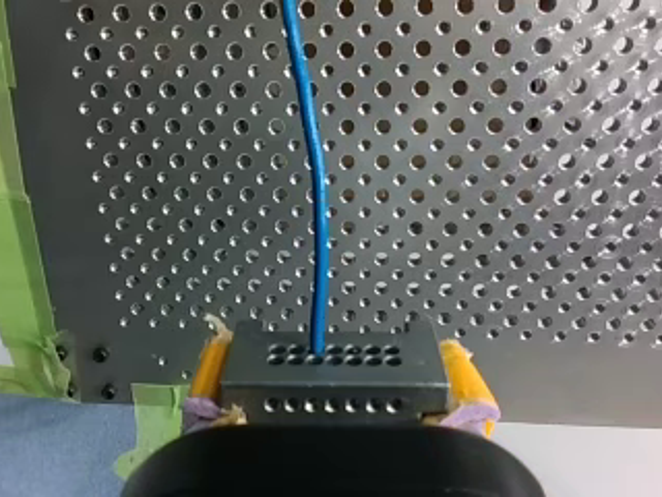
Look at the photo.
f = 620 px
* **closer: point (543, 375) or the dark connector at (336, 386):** the dark connector at (336, 386)
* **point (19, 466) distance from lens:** 51.4 cm
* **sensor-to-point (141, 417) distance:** 44.5 cm
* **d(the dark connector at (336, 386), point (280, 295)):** 28.7 cm
